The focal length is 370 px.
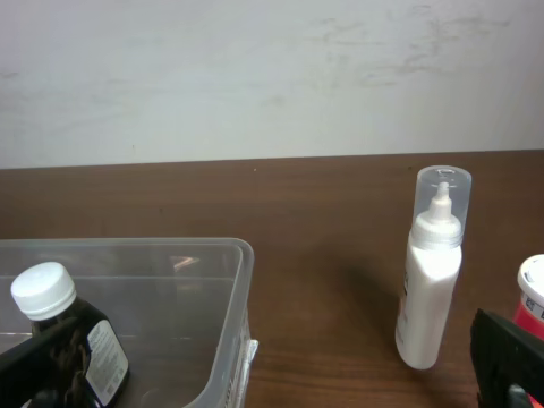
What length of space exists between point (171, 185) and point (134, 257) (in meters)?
0.295

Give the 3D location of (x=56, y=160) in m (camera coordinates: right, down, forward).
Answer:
(-0.409, -0.083, 0.683)

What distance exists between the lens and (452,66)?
0.535 meters

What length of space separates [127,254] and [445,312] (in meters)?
0.243

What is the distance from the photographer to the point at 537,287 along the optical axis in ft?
0.486

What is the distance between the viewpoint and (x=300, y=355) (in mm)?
290

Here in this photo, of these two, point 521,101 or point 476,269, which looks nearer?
point 476,269

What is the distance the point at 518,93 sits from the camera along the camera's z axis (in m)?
0.545

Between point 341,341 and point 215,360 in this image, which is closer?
point 215,360

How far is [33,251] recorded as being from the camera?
309mm

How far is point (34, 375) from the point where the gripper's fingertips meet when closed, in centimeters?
5.0

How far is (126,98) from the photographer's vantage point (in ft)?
1.993

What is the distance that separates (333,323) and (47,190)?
1.753 ft

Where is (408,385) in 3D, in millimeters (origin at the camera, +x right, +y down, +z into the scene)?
(97, 129, 261)

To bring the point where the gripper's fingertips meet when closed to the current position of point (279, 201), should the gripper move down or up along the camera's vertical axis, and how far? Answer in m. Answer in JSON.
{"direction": "up", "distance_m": 0.039}

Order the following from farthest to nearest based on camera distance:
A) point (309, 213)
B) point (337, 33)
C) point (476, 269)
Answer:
point (337, 33) → point (309, 213) → point (476, 269)

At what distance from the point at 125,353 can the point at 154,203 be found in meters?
0.278

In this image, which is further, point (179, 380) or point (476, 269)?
point (476, 269)

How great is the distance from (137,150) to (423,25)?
1.632 ft

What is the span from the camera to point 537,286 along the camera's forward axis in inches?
5.83

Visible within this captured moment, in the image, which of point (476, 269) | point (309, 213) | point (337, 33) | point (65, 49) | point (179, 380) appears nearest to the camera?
point (179, 380)

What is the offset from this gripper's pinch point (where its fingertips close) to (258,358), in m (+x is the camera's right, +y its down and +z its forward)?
(-0.008, 0.088, 0.196)

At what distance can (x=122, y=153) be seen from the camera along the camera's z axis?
661mm

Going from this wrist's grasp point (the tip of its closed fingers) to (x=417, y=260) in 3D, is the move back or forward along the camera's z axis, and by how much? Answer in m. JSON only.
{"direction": "forward", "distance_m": 0.132}

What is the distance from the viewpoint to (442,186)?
0.710ft

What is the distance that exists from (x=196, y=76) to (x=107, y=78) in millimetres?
152

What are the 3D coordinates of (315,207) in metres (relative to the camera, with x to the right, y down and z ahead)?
(0.057, 0.005, 0.486)
